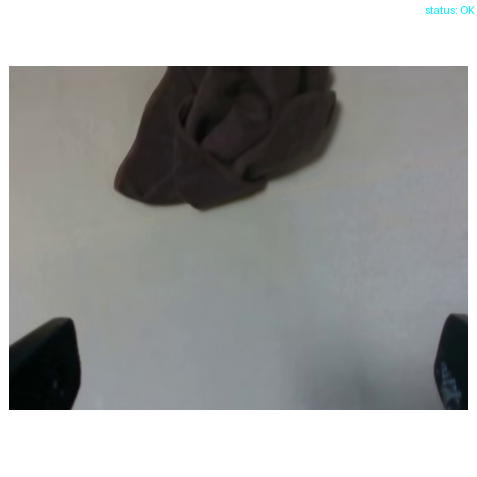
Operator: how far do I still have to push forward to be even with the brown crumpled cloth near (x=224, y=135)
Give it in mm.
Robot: 207
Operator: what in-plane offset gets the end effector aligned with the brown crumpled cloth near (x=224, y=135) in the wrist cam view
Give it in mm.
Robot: 13 left, then 41 up
